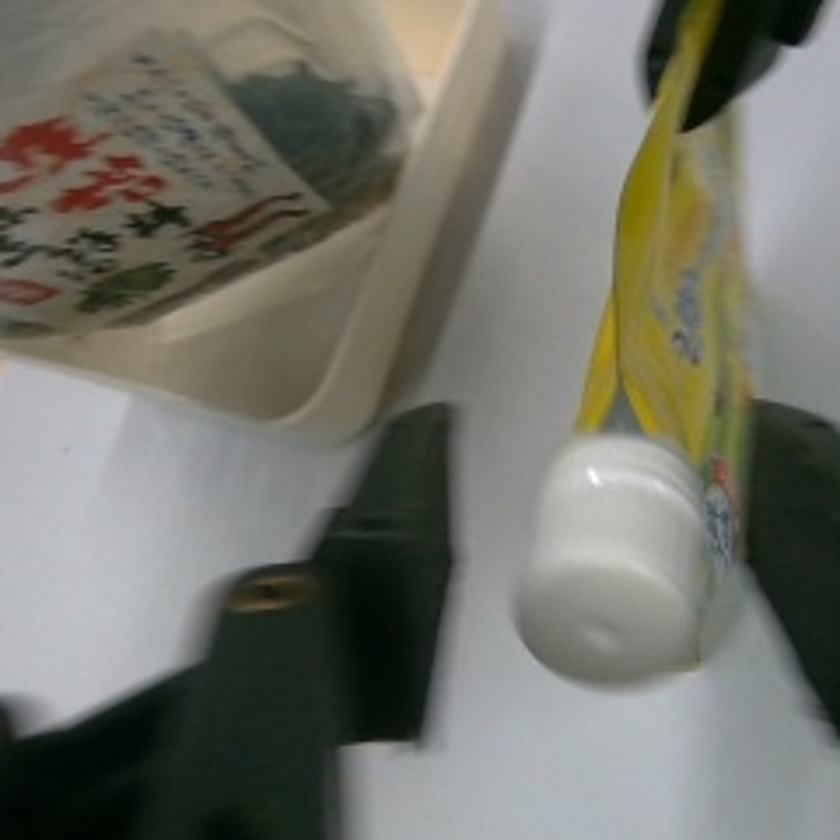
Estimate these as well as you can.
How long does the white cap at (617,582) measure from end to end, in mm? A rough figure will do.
26

